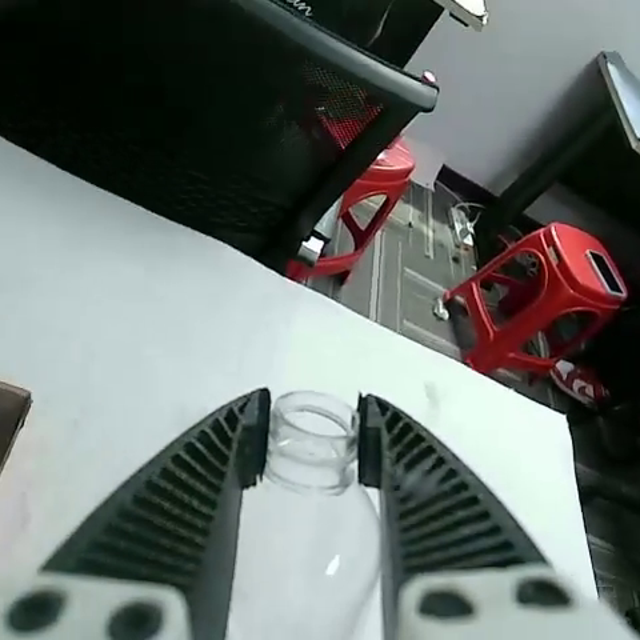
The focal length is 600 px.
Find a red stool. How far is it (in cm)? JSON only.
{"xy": [578, 280], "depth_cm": 141.6}
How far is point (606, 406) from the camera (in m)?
1.678
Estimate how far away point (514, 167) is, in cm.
216.3
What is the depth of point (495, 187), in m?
2.228
